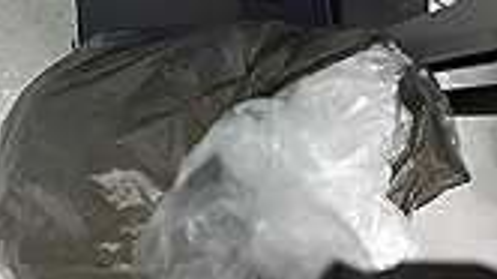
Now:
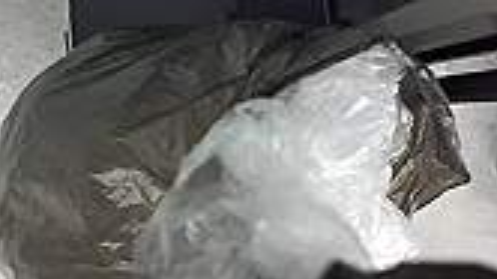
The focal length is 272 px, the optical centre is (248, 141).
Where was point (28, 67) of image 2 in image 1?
[33, 73]
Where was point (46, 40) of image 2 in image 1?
[52, 47]
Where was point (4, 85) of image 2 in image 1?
[10, 91]
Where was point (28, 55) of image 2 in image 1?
[34, 62]
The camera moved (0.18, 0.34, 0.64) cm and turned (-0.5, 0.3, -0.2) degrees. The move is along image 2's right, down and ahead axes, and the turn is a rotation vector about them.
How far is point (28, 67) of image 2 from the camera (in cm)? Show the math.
Same point in image 1: (33, 73)
Lens distortion: small
With the camera's turn undone = (33, 73) rotated by (0.5, -0.3, 0.2) degrees = (30, 69)
Shift in x = 30 - 28 = 2 px, too small to triangulate
Estimated depth ≈ 56.4 cm
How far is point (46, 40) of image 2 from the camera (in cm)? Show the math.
Same point in image 1: (52, 47)
Lens distortion: small
With the camera's turn undone = (52, 47) rotated by (0.5, -0.3, 0.2) degrees = (50, 43)
Shift in x = 50 - 46 = 4 px, too small to triangulate
Estimated depth ≈ 57.5 cm
